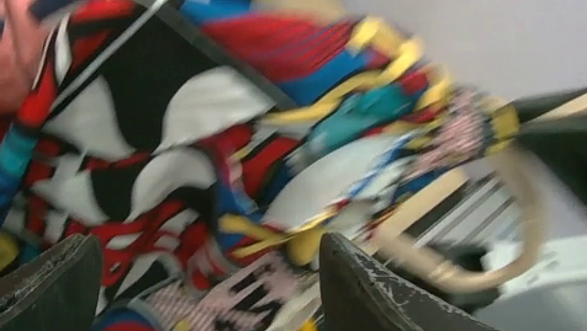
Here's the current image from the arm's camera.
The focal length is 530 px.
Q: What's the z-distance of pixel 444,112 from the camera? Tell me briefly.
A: I'd say 23.9 centimeters.
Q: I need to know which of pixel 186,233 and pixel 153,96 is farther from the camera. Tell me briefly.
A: The farther one is pixel 186,233.
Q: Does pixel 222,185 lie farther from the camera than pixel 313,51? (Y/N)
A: Y
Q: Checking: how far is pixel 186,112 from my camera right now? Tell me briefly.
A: Roughly 20.1 centimeters.
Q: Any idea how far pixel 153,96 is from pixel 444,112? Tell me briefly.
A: Looks like 12.6 centimeters.
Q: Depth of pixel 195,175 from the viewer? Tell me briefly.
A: The camera is 22.9 centimeters from pixel 195,175.
